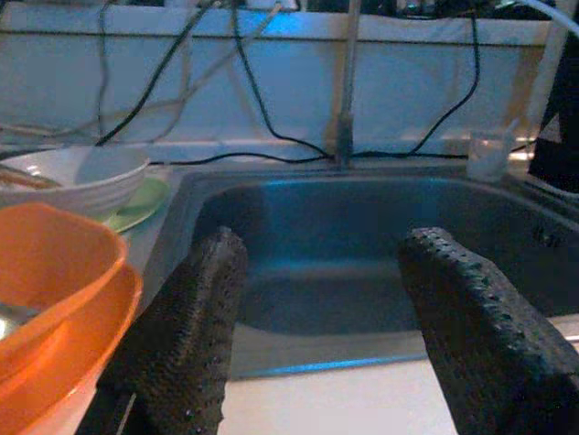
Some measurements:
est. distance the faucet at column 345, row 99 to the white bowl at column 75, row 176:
401 mm.
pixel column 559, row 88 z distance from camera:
546 mm.
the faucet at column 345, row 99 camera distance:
592 mm.
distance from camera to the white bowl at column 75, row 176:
447 mm.
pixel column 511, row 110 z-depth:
679 mm.
